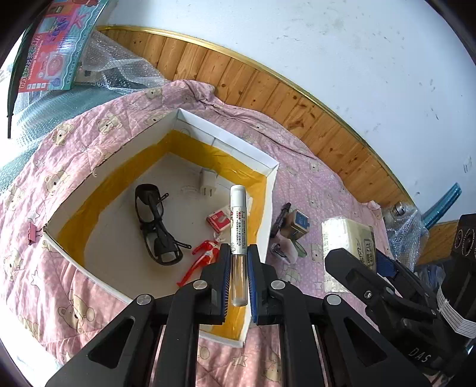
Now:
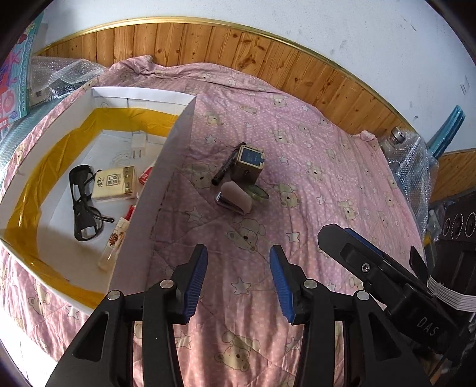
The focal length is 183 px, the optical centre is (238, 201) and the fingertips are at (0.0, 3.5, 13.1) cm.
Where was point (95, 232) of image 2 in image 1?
[175, 257]
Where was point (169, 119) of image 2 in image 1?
[246, 171]
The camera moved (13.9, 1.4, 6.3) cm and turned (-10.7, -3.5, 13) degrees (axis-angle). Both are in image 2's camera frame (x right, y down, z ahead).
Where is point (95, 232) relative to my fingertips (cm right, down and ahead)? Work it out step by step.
Same point in image 1: (175, 257)
Lens distortion: too large to triangulate
Depth by eye ≈ 20.5 cm
Right of the camera ≈ -20.9 cm
Down from the camera ≈ 4.5 cm
From the fingertips = (right, down, depth) - fingertips = (-20.9, 4.5, 20.5) - (0.0, 3.5, 13.1) = (-20.9, 1.0, 7.4) cm
Would the fingertips close on that exact spot? no
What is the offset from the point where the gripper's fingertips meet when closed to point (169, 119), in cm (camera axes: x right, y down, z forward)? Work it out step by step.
Same point in image 1: (246, 171)
Lens distortion: too large to triangulate
Depth by eye ≈ 28.3 cm
Right of the camera ≈ -12.1 cm
Down from the camera ≈ -14.5 cm
From the fingertips = (right, down, depth) - fingertips = (-12.1, -14.5, 28.3) - (0.0, 3.5, 13.1) = (-12.1, -18.0, 15.2) cm
Would the fingertips close on that exact spot? no
